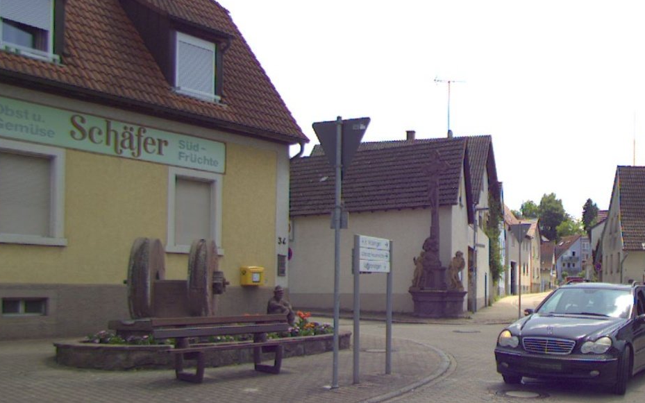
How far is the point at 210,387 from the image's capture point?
26.5 feet

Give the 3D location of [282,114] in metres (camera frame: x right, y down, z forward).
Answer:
(-0.92, -2.11, 18.47)

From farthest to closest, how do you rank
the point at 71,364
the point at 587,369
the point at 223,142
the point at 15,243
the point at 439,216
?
the point at 439,216
the point at 223,142
the point at 15,243
the point at 71,364
the point at 587,369

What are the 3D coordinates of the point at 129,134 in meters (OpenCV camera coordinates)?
(-3.92, -1.30, 15.71)

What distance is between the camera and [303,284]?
1148 inches

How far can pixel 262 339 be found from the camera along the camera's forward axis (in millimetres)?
9483

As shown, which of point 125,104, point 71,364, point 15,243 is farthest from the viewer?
point 125,104

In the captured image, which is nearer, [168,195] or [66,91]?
[66,91]

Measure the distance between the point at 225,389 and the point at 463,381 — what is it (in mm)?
2925

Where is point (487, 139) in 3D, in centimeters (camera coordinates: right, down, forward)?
(1134, -421, 4628)

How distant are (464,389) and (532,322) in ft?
3.98

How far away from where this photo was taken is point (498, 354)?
8284 millimetres

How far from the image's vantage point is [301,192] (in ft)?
99.1

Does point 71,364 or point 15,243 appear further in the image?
point 15,243

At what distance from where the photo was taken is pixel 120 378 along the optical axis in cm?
873

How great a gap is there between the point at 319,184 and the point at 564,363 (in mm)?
22249

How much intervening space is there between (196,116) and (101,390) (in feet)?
30.5

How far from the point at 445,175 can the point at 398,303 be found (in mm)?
5044

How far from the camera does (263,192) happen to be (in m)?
17.8

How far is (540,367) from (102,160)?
10462 mm

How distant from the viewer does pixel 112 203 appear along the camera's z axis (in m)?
15.4

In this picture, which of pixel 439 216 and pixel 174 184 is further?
pixel 439 216

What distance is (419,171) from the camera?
27.0 metres
